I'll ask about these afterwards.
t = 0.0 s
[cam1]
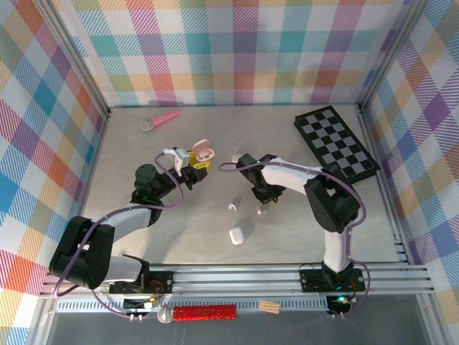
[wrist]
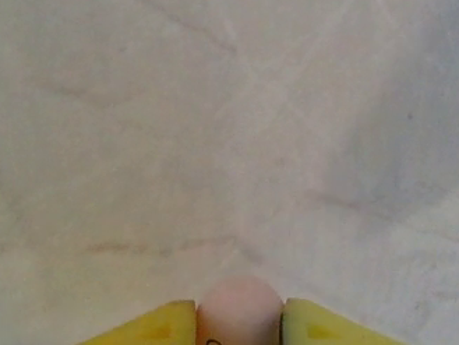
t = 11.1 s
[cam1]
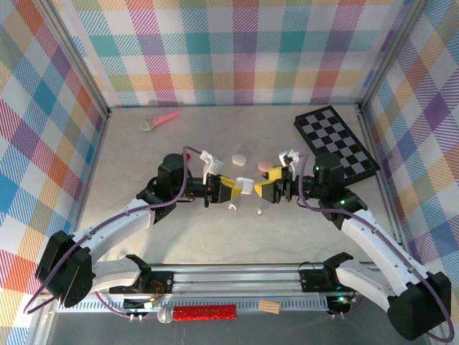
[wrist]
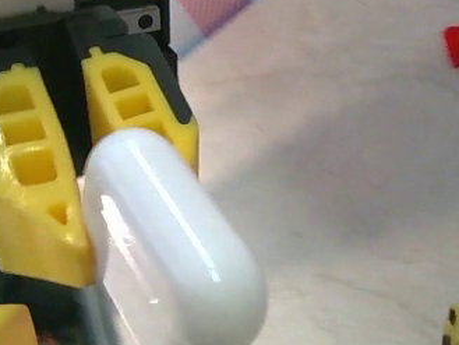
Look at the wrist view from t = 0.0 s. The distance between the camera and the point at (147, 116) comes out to 87 millimeters.
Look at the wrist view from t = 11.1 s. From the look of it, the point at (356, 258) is 403 millimeters from the camera.
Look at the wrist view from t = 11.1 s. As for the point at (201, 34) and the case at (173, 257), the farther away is the point at (201, 34).
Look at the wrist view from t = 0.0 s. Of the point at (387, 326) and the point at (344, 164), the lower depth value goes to the point at (344, 164).
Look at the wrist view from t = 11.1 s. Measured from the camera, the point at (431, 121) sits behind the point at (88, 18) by 264 millimeters.
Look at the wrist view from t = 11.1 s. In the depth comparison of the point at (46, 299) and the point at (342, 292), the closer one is the point at (342, 292).
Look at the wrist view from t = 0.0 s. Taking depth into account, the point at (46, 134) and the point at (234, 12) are 35 millimeters apart.
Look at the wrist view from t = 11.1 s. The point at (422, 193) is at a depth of 407 millimeters.
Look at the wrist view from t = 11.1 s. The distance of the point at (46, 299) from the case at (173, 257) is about 440 millimeters.
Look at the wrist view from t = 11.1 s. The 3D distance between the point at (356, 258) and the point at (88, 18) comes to 287 millimeters.
